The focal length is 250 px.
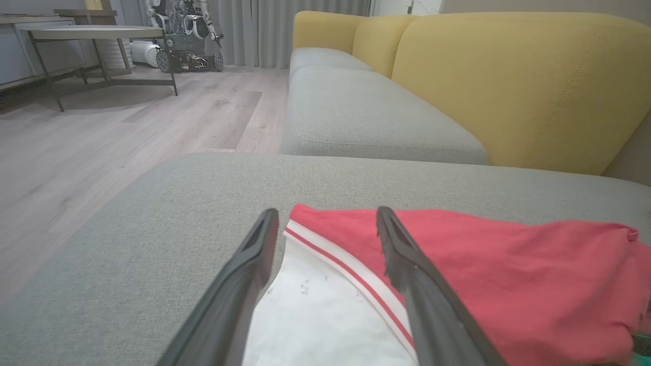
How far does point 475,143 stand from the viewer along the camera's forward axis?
69.3 centimetres

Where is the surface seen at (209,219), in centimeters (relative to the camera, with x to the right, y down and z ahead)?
(-13.4, 2.9, 28.4)

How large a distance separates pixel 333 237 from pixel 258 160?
25.7 centimetres

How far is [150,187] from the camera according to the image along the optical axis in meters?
0.340

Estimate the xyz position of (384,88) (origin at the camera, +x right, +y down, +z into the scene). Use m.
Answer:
(0.248, -0.454, 1.053)

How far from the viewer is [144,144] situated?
48.13 inches

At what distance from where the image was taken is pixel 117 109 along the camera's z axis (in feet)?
5.203

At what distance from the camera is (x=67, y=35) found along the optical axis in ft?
4.244

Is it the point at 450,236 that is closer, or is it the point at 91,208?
the point at 450,236

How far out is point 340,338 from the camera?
185 mm

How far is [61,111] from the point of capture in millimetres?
1481

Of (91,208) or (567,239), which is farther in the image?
(91,208)

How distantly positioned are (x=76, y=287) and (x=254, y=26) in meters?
3.738

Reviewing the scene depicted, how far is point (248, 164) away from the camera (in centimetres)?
40.5

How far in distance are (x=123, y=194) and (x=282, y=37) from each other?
3.576m

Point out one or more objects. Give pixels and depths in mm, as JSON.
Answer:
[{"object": "round table", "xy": [91, 33], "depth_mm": 1337}, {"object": "sleeve", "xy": [326, 314], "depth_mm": 198}, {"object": "wheeled machine", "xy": [187, 51], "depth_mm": 2686}]

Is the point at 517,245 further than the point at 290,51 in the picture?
No

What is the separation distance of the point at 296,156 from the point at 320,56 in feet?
5.653
